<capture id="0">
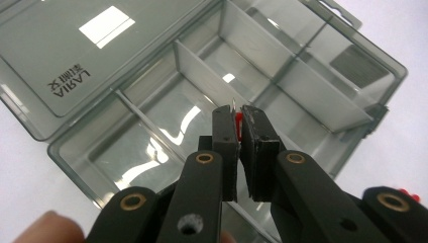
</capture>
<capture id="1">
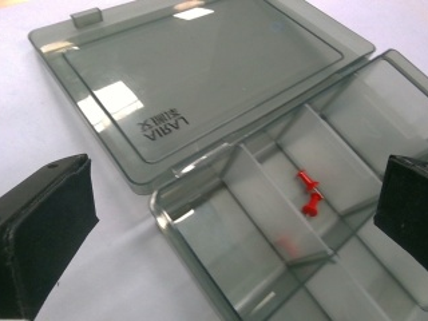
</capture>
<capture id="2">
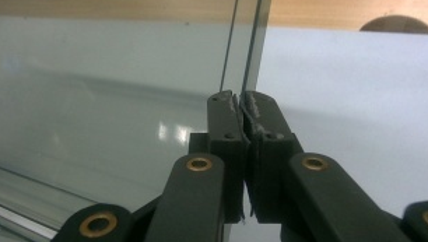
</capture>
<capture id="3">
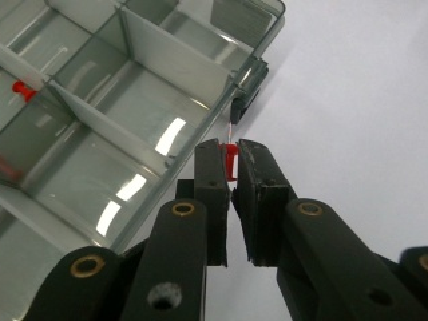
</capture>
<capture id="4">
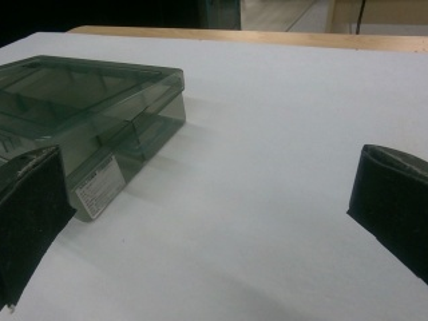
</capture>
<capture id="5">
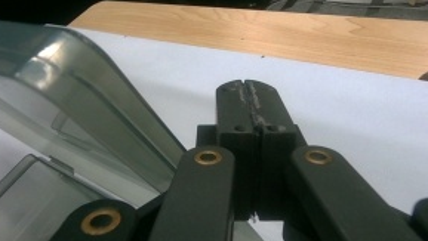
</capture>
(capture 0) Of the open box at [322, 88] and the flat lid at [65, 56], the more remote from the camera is the flat lid.
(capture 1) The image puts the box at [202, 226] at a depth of 160 mm.
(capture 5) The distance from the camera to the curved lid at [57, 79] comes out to 75 mm.
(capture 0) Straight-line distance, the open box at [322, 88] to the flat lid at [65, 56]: 195 mm.
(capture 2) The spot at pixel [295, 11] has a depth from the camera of 259 mm.
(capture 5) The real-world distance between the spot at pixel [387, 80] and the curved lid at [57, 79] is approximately 240 mm.
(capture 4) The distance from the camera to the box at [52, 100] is 239 mm.
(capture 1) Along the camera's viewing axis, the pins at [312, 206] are 173 mm out.
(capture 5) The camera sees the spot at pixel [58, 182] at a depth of 229 mm.
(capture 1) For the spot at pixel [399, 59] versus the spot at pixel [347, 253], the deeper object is the spot at pixel [399, 59].
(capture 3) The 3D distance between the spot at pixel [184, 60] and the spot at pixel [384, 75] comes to 137 mm.
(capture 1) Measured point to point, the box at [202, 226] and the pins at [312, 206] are 66 mm apart.
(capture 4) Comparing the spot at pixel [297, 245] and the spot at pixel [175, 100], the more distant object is the spot at pixel [175, 100].
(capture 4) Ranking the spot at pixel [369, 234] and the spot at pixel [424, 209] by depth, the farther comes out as the spot at pixel [369, 234].
